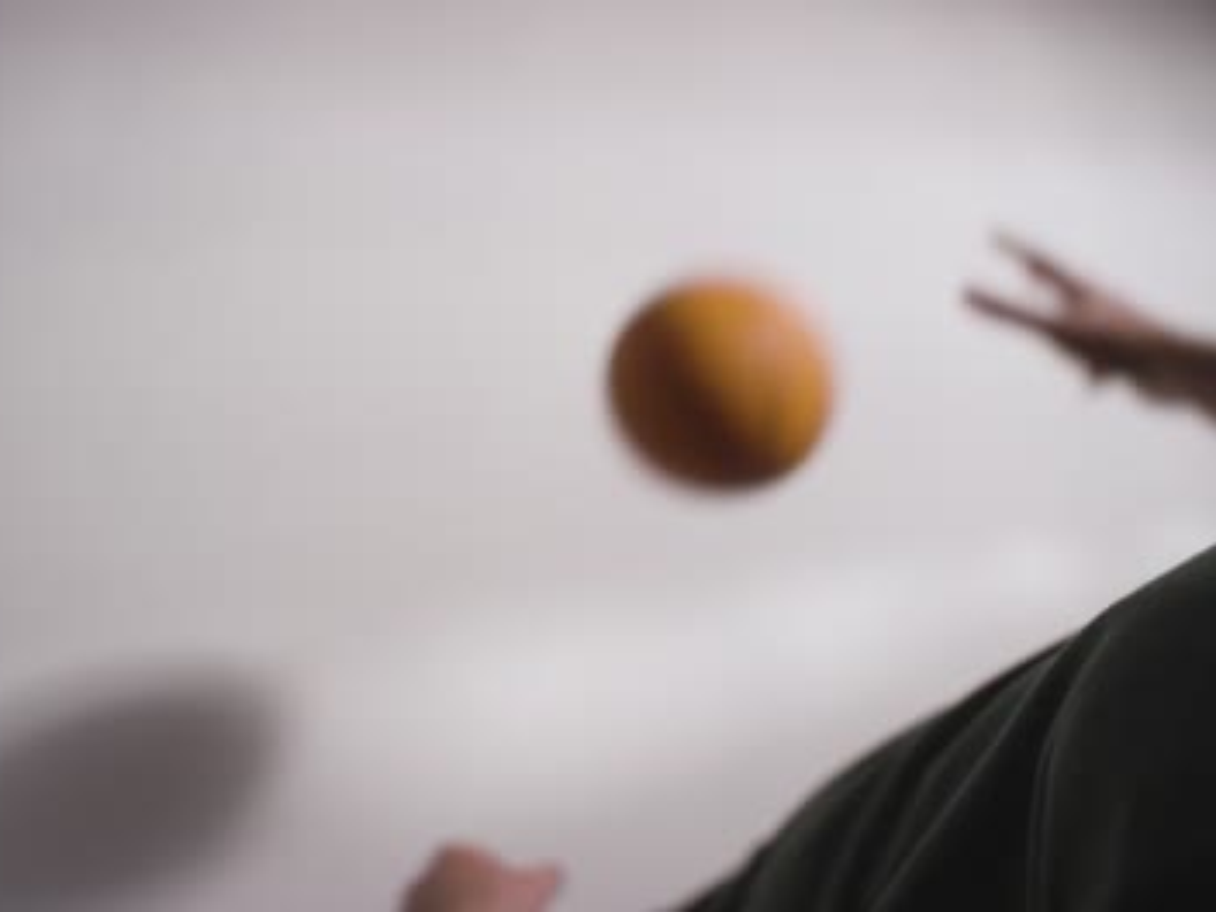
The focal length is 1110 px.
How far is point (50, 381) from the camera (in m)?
1.40
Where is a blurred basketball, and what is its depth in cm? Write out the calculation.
Pixel: (720, 385)
Opposite edges: (613, 354), (827, 416)
Size in the image = √((827 - 613)² + (416 - 354)²) = 223 px
Physical size ≈ 24.0 cm
Distance = focal length × physical size / size in the image = 1110 × 24.0 / 223 = 119.5 cm
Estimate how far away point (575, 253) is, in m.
1.65
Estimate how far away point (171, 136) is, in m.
1.47
